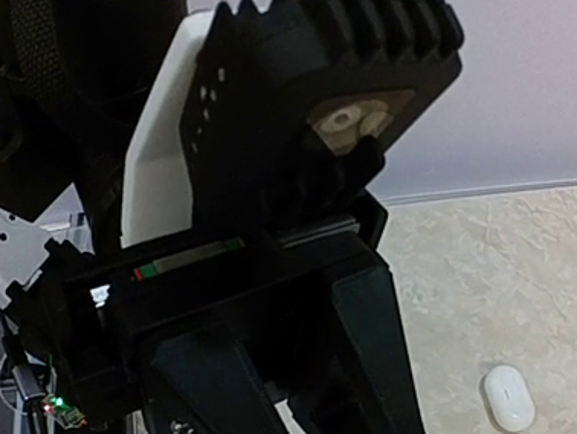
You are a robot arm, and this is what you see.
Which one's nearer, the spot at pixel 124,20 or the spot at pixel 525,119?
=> the spot at pixel 124,20
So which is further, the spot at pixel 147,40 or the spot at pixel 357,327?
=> the spot at pixel 147,40
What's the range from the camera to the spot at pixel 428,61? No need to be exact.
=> approximately 7 cm
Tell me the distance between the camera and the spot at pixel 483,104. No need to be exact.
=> approximately 61 cm
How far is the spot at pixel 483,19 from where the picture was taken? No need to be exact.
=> approximately 52 cm
